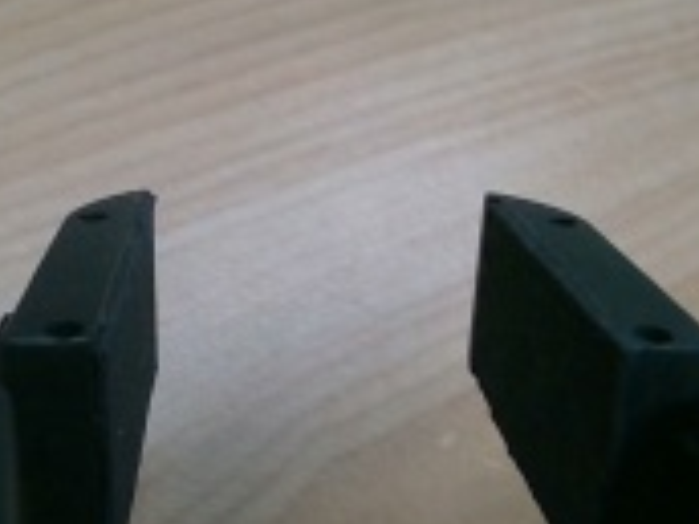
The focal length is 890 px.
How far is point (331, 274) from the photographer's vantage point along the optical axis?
14.6 centimetres

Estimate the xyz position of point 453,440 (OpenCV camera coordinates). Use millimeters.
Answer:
(15, 27, 137)

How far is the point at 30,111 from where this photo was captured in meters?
0.148

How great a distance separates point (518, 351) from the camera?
9.3 cm

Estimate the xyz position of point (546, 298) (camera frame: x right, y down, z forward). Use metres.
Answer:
(0.018, 0.003, 0.087)

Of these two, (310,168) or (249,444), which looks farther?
(310,168)

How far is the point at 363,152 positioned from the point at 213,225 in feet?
0.108

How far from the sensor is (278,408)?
0.132 m

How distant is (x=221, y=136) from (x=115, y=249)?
0.239ft

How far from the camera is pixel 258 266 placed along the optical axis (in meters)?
0.144

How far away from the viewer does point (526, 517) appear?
0.133m

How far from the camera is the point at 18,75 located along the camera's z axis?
0.496ft

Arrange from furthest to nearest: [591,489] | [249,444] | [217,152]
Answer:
1. [217,152]
2. [249,444]
3. [591,489]

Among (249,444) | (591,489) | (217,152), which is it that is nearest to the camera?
(591,489)

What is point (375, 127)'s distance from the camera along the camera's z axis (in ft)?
0.544

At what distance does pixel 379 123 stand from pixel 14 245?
0.071 meters

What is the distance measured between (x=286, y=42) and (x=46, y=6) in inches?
1.85

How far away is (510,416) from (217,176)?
0.242 ft

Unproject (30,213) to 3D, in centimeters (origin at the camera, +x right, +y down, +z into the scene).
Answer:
(-5.2, -0.8, 13.8)

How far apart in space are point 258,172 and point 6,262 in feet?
0.150

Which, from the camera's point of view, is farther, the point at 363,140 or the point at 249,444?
the point at 363,140

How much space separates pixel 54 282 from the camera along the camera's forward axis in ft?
0.259

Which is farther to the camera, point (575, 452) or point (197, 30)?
point (197, 30)
